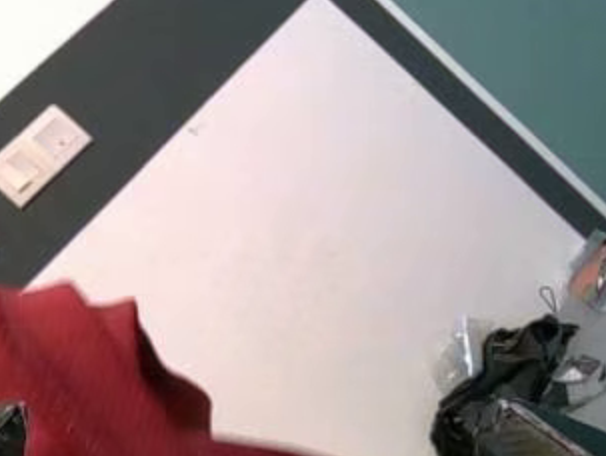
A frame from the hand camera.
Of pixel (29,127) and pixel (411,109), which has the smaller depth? Looks like pixel (29,127).
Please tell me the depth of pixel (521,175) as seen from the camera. Around 1.46 metres.
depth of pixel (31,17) 1.24 metres.
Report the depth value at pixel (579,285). I'd estimate 1.32 metres.
